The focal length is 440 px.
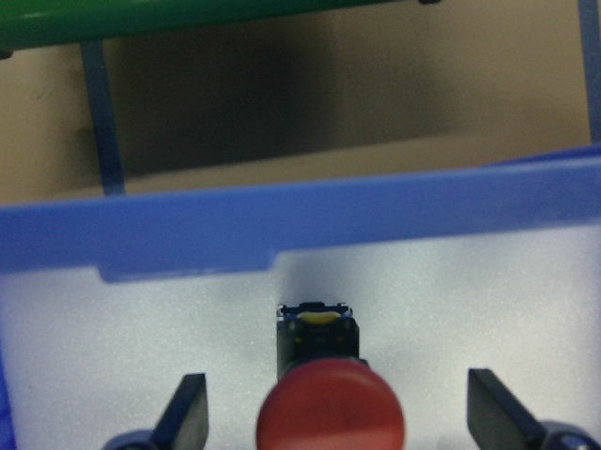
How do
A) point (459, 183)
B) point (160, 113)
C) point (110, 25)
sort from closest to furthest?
point (459, 183), point (110, 25), point (160, 113)

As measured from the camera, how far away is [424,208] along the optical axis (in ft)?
0.244

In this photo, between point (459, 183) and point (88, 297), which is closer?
point (459, 183)

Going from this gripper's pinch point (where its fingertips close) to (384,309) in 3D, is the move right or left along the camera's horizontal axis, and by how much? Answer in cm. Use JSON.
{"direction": "right", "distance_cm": 2.3}

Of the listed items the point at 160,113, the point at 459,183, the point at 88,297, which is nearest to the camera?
the point at 459,183

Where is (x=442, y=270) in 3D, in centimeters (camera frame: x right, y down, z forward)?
(6.0, 1.9, 18.6)

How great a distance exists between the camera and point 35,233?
7.3 centimetres

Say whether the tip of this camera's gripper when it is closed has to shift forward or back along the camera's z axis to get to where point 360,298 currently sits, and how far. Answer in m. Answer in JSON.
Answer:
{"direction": "forward", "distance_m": 0.026}

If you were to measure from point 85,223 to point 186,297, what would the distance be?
0.381 feet

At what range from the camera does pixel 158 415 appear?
18.7cm

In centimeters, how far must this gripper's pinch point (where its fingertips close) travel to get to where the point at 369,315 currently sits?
3.7

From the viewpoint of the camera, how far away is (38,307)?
0.182 m

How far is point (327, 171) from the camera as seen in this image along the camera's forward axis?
8.41 inches

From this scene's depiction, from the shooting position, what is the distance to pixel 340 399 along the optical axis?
125 millimetres

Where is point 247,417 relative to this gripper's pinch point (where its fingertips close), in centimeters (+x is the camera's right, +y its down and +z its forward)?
(-3.6, 2.6, 2.9)

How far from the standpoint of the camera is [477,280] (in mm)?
187

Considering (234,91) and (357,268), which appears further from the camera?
(234,91)

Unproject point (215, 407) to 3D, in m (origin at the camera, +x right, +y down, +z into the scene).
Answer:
(-0.037, 0.079, 0.188)

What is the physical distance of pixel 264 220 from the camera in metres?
0.074

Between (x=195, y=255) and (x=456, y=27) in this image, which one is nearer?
(x=195, y=255)

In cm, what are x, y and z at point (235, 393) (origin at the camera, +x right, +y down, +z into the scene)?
(-2.9, 7.2, 18.8)

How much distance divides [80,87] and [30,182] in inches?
2.04

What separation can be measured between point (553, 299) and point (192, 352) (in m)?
0.156

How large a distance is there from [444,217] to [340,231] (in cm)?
1.8

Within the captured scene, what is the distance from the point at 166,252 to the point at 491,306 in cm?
15.7

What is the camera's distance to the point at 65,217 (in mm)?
73

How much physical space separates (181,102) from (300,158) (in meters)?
0.063
